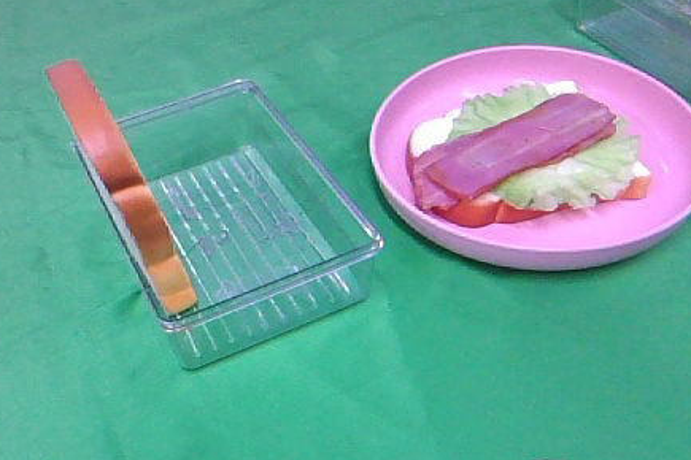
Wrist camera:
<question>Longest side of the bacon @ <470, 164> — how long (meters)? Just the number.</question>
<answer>0.132</answer>
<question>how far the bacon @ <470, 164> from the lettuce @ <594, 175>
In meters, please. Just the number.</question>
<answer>0.076</answer>
